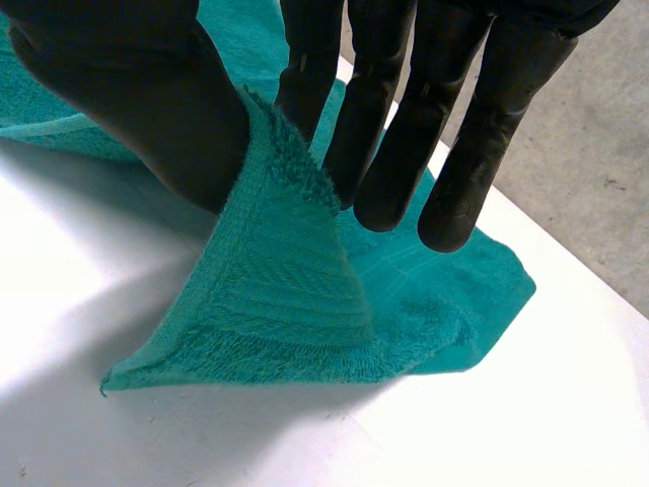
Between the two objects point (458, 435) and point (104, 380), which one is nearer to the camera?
point (104, 380)

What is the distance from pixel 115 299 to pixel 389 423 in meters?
0.14

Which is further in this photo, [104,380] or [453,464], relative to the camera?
[453,464]

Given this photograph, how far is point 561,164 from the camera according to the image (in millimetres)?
574

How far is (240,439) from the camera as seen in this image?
14.8cm

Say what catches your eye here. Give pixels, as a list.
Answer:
- towel (294, 295)

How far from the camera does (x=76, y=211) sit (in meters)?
0.17

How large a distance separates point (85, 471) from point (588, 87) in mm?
656

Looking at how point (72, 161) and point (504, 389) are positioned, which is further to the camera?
point (504, 389)

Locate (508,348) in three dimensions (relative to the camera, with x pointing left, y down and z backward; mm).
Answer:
(-141, 81, -299)

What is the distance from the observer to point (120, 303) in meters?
0.16

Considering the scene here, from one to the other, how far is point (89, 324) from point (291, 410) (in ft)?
0.28

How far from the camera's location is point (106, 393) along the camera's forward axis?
135 millimetres

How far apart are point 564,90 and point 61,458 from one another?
65.2 centimetres

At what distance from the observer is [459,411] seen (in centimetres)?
22.5

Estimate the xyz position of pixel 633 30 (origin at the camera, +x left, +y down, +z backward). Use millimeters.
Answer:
(-387, -260, -492)

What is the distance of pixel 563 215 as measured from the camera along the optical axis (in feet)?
1.95

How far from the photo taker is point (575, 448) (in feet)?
0.87
